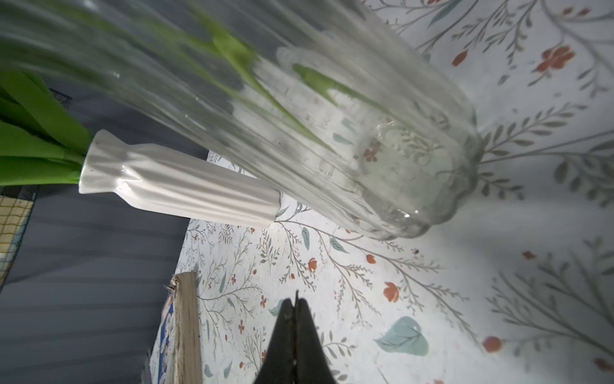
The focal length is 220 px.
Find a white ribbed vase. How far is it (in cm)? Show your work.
Location: (165, 181)
Endpoints: (174, 215), (189, 156)
Size in pixels = sqrt((189 - 174)^2 + (215 - 156)^2) = 61 px
Physical size ≈ 5.6 cm
Depth = focal length * physical size / size in pixels = 220 * 5.6 / 61 = 20.2 cm
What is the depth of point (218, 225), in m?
0.41
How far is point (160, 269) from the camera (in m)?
0.57
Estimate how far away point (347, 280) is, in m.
0.17
